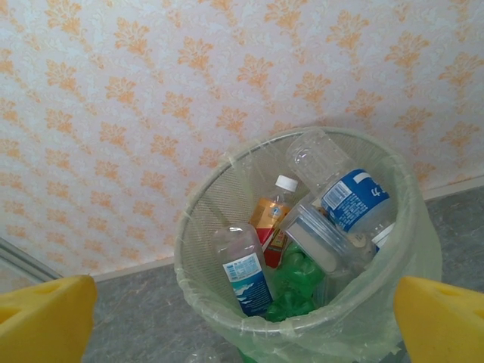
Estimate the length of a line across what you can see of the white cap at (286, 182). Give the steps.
Real size ≈ 3.1 cm
Edges: (277, 179), (296, 187)
Size in the image = √((296 - 277)² + (187 - 179)²) = 21 px
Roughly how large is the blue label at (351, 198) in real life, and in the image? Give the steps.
Real size ≈ 6.2 cm
Edges: (329, 217), (373, 181)
Size in the image = √((373 - 329)² + (217 - 181)²) = 57 px
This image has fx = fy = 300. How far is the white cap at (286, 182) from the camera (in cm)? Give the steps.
Distance = focal length · real size / size in the image = 300 · 3.1 / 21 = 44.3 cm
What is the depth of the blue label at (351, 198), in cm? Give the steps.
Distance = focal length · real size / size in the image = 300 · 6.2 / 57 = 32.6 cm
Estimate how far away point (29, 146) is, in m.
0.57
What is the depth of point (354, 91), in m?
0.47
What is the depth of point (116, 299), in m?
0.74
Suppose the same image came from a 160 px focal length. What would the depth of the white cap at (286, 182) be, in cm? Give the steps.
Distance = focal length · real size / size in the image = 160 · 3.1 / 21 = 23.6 cm
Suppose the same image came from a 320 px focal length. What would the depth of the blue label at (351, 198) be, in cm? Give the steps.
Distance = focal length · real size / size in the image = 320 · 6.2 / 57 = 34.8 cm
